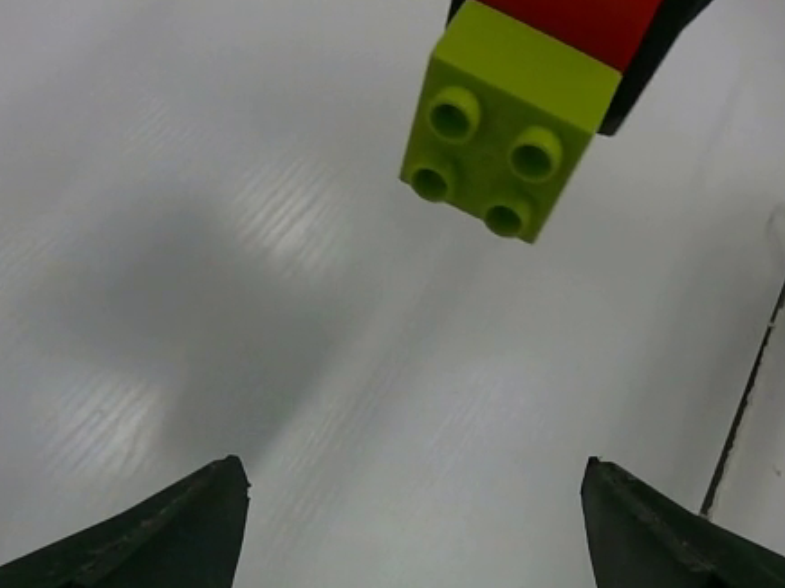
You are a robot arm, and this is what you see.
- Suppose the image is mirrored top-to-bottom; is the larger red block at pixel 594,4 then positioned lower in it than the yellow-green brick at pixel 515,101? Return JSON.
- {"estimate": "yes"}
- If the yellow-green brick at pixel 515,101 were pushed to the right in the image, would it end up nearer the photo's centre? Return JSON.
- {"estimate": "no"}
